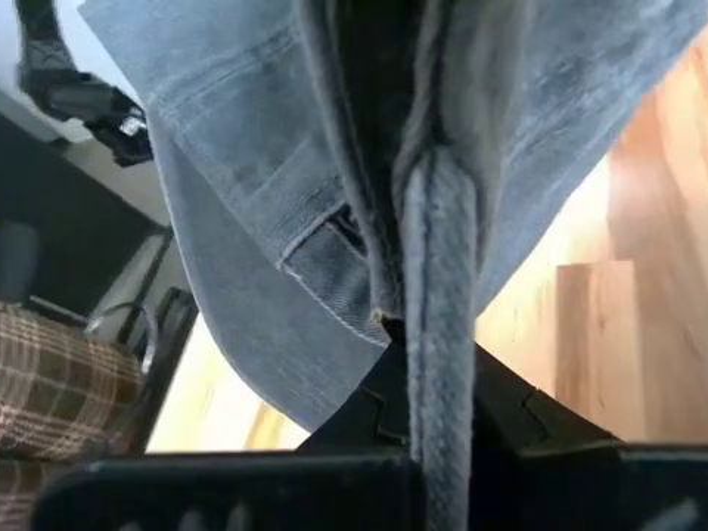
So how far away from us is the spot at pixel column 334, row 365 in this picture, in inches? Answer in JSON. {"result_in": 6.1}
Between the spot at pixel column 176, row 391 and the spot at pixel column 645, row 363, which is at greater depth? Answer in JSON. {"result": "spot at pixel column 176, row 391"}
Can you tell if the spot at pixel column 134, row 278 is closer to the camera than the spot at pixel column 702, row 286? Answer in JSON. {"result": false}
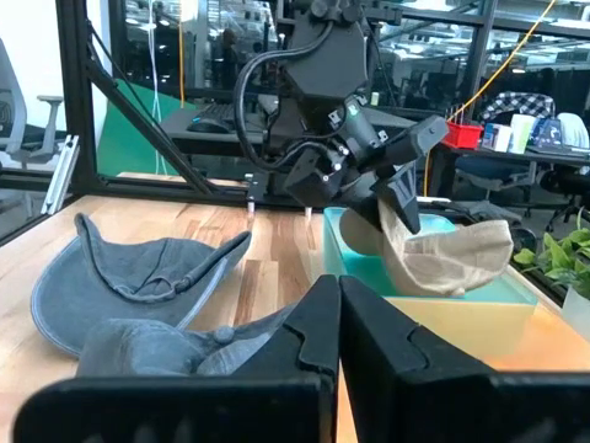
So how far away from us is the tan hat at column 449, row 256 in this picture, in inches? Answer in JSON. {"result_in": 14.8}
Between the teal bin at column 482, row 307 and the spot at pixel column 66, row 185, which is at greater depth? Answer in JSON. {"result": "spot at pixel column 66, row 185"}
Can you tell if the spot at pixel column 203, row 262 is closer to the camera than the spot at pixel column 12, row 86? Answer in JSON. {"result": true}
